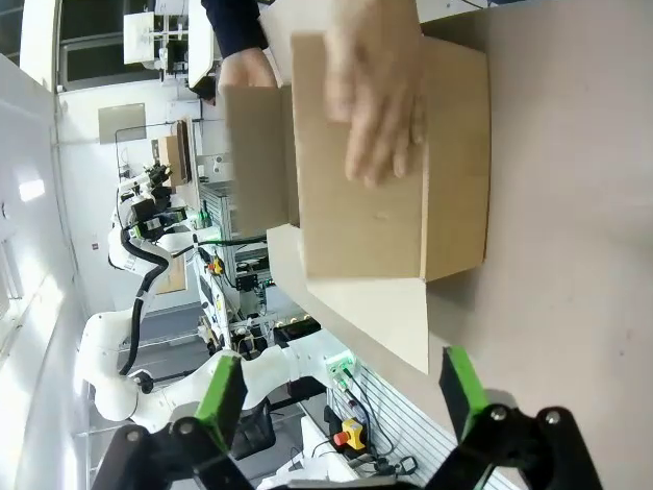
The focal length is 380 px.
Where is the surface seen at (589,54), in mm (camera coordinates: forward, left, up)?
(259, -244, 178)

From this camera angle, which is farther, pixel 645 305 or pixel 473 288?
pixel 473 288

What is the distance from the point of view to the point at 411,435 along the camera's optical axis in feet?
2.91

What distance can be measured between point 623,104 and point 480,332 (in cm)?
34.8

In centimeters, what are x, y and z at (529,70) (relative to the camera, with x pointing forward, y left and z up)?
(33.3, -21.4, 18.5)

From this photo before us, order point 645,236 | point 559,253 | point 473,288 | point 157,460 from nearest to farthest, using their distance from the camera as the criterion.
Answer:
point 157,460 < point 645,236 < point 559,253 < point 473,288

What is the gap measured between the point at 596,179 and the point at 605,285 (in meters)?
0.10

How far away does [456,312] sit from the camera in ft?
1.74

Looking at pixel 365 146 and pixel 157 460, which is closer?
pixel 157 460

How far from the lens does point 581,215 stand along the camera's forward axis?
0.32 metres

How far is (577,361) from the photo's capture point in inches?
13.36

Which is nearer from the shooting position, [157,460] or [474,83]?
[157,460]

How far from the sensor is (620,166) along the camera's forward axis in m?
0.27

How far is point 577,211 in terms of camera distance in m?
0.32

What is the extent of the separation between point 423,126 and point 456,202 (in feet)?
0.30

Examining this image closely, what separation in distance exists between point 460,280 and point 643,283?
0.891ft

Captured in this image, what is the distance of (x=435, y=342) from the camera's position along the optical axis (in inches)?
23.31

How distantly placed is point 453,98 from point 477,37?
11.6cm

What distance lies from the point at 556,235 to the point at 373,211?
0.655 ft

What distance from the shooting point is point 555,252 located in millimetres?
357

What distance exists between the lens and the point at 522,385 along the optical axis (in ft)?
1.38

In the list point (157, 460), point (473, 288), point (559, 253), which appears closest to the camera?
point (157, 460)

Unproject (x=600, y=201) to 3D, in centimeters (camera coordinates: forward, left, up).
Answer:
(29.4, -26.0, 4.3)
